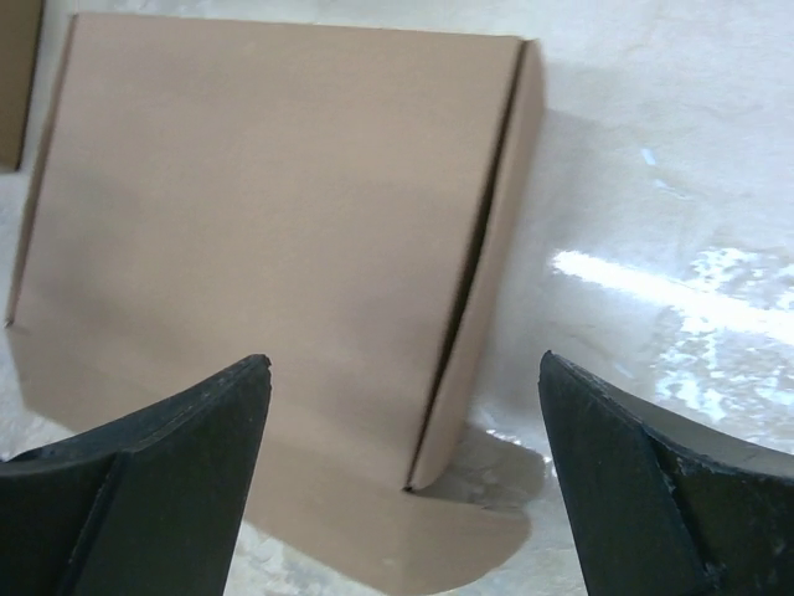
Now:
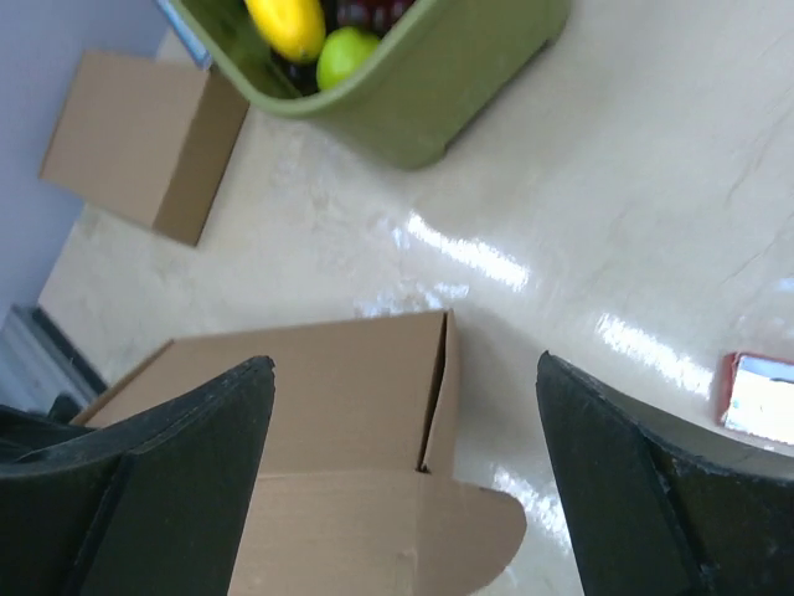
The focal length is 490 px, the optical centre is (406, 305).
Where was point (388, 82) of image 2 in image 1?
out of view
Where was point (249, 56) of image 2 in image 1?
out of view
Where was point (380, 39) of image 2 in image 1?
out of view
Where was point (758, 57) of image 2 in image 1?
out of view
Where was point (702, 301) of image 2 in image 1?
out of view
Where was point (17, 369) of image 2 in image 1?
out of view
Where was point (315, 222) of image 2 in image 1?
hidden
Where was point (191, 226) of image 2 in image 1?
[0, 134]
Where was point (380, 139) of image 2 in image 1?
out of view
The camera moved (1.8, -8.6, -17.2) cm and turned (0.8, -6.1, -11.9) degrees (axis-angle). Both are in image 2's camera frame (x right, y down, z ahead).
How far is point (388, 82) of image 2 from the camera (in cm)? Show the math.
Match in image 1: out of view, so can't triangulate
Estimated depth: about 31.8 cm
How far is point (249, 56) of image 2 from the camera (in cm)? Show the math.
Match in image 1: out of view, so can't triangulate
Estimated depth: about 41.0 cm
